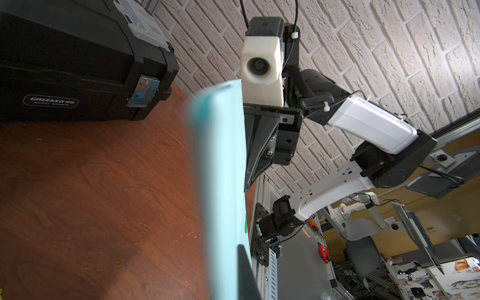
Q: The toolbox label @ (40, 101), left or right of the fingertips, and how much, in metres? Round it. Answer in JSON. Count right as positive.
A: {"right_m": -0.28}
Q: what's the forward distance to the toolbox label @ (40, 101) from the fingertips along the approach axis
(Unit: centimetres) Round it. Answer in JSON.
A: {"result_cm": 19}
